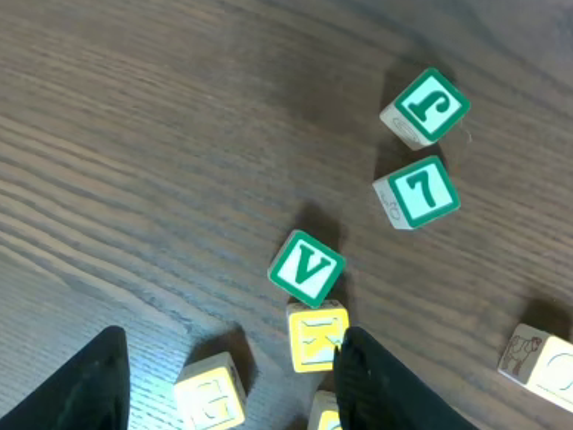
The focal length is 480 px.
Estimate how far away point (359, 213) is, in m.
0.278
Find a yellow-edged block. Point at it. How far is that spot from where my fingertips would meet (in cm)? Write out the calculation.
Where the fingertips would meet: at (223, 355), depth ~ 9.5 cm
Yellow-edged block: at (318, 325), depth ~ 24.5 cm
Forward = object depth - fingertip depth = 24.5 - 9.5 = 15.0 cm
Right of the fingertips ~ 4.7 cm
Down from the fingertips ~ 3.8 cm
Straight-line distance = sqrt(forward**2 + right**2 + down**2) = sqrt(15.0**2 + 4.7**2 + 3.8**2) = 16.2 cm
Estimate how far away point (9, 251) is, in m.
0.289
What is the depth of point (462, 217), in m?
0.275
